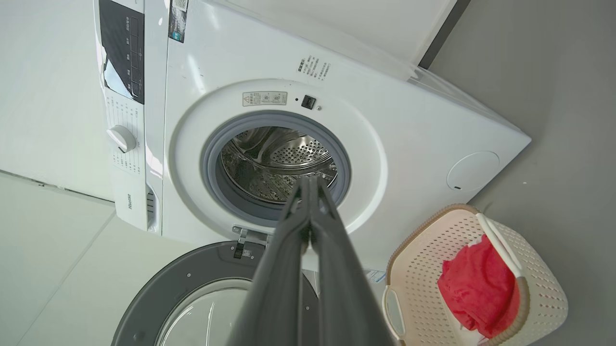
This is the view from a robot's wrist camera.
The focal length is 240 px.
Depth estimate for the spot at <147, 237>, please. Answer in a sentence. The distance from the camera to the spot at <147, 237> comes out to 121.0 cm.
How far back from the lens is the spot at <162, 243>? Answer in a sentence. In camera coordinates, the spot at <162, 243> has a depth of 120.5 cm.
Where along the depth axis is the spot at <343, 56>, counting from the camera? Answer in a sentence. The scene depth at the spot at <343, 56> is 38.0 cm.
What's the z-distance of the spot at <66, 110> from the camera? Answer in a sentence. In this image, the depth of the spot at <66, 110> is roughly 111.2 cm.
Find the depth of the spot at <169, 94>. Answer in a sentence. The spot at <169, 94> appears at a camera distance of 42.8 cm.
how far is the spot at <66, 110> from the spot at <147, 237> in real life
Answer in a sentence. The segment joining the spot at <147, 237> and the spot at <66, 110> has a length of 73.4 cm.
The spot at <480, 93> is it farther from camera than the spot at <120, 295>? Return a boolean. false
